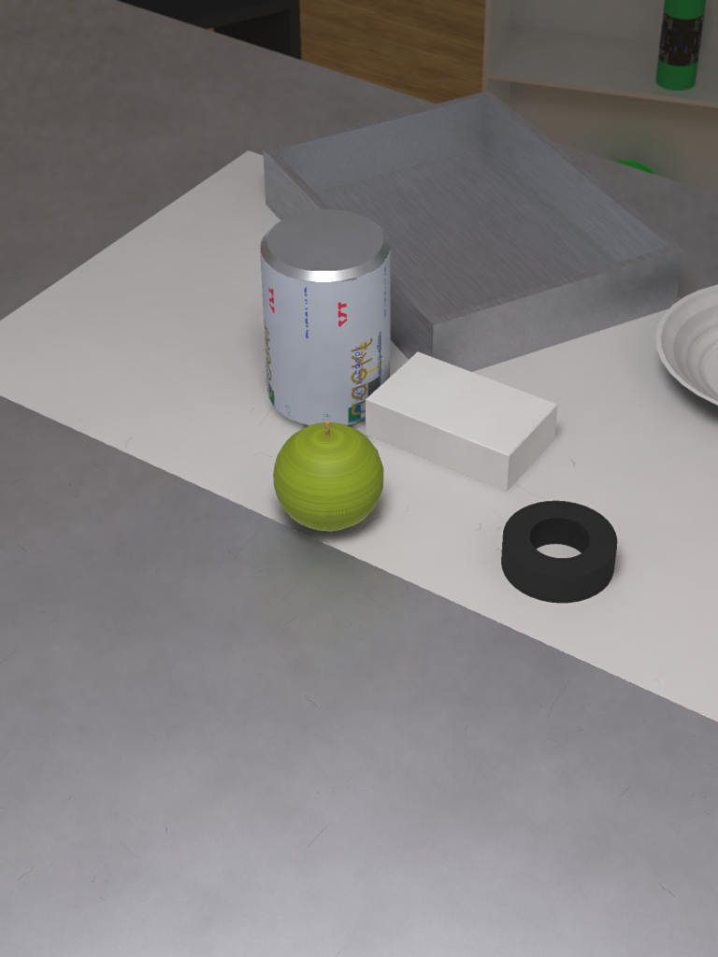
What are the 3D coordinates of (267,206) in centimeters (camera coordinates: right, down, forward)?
(-6.4, -19.2, 121.6)

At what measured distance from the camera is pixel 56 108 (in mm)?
1330

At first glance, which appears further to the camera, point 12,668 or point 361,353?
point 361,353

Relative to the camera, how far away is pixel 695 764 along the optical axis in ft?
2.697

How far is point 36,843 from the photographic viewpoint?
790 millimetres

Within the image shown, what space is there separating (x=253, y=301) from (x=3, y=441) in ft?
0.661

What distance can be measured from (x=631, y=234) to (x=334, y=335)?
0.258 m

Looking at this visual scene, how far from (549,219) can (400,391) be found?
0.833 ft

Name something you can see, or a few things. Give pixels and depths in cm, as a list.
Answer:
- box (461, 421): 98.2 cm

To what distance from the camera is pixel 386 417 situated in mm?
998

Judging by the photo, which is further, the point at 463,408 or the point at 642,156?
the point at 642,156

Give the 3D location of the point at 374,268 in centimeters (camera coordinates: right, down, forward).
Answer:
(0.9, -11.7, 96.1)

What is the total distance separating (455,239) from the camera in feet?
3.856

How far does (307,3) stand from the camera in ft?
11.692

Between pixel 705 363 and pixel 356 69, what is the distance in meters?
2.392

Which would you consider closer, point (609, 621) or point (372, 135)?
point (609, 621)

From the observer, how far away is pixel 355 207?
120.9 centimetres

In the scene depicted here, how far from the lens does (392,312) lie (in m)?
1.075
